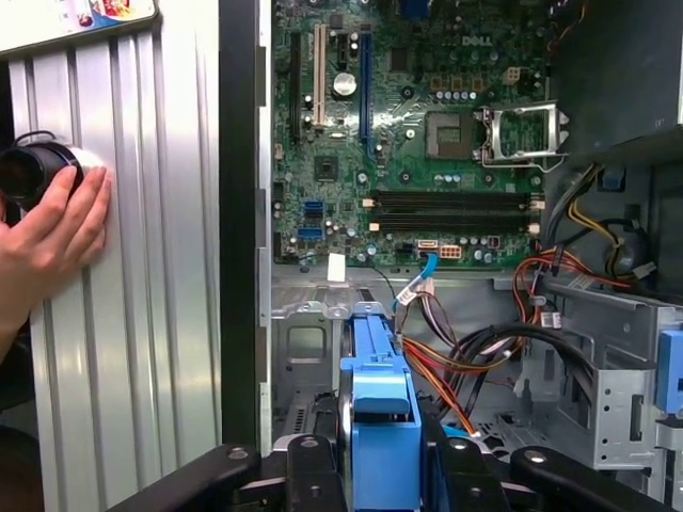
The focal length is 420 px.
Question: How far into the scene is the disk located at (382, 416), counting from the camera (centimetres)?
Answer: Looks like 13.6 centimetres.

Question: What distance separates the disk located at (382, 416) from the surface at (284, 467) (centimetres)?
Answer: 4.0 centimetres or so.

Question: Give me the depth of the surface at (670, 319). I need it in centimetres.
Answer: It's about 24.5 centimetres away.

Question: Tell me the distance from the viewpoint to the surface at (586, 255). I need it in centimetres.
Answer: Somewhere near 39.9 centimetres.

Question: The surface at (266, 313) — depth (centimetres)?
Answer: Roughly 23.6 centimetres.

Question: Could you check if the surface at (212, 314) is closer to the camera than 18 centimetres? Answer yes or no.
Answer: No.

